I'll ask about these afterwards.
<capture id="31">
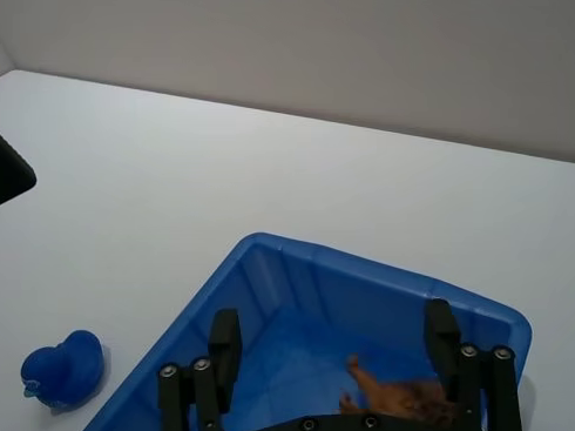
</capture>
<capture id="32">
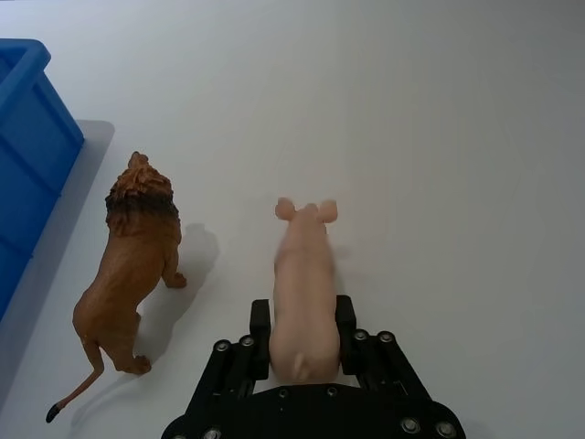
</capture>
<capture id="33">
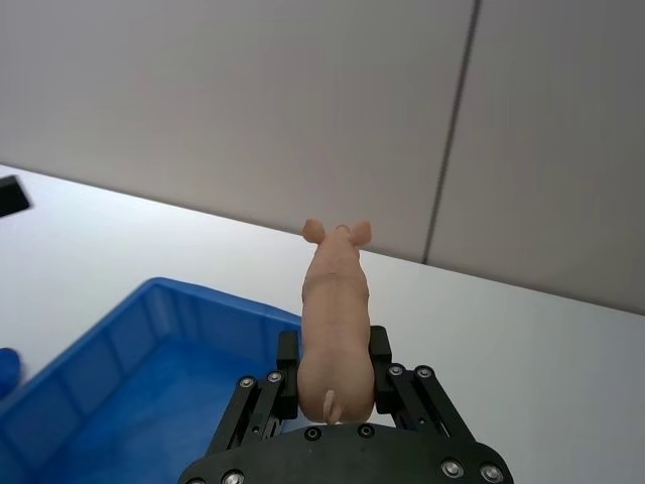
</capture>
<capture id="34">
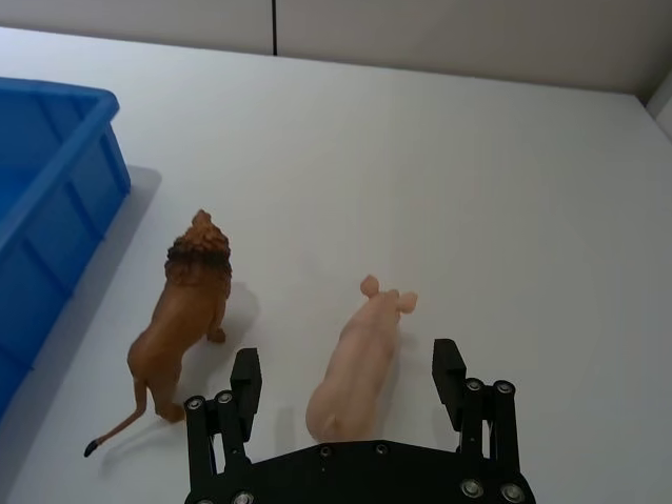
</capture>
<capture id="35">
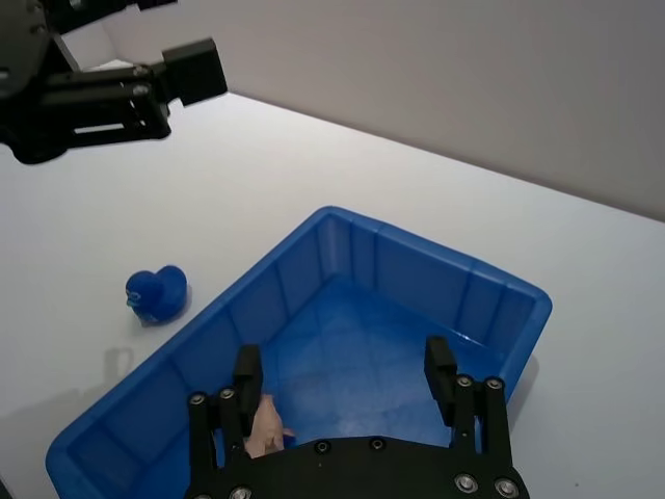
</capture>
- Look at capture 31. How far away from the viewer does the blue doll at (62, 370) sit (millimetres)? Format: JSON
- {"estimate_mm": 319}
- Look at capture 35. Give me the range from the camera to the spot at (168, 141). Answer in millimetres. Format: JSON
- {"estimate_mm": 577}
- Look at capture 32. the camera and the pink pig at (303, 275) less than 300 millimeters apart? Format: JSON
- {"estimate": true}
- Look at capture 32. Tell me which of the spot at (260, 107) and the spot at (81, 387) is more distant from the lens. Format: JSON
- {"estimate": "spot at (260, 107)"}
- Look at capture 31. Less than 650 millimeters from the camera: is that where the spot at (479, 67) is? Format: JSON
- {"estimate": true}
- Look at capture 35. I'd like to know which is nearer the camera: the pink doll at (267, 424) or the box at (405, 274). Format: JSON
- {"estimate": "pink doll"}
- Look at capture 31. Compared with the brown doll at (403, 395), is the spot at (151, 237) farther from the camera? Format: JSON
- {"estimate": true}
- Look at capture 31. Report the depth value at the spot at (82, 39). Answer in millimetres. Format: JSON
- {"estimate_mm": 687}
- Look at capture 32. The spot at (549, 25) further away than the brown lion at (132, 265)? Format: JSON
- {"estimate": true}
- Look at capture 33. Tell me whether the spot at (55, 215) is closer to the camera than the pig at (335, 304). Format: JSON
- {"estimate": false}
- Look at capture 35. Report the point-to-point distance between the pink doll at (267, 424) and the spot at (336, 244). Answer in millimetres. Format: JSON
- {"estimate_mm": 152}
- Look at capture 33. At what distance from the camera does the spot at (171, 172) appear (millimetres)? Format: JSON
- {"estimate_mm": 628}
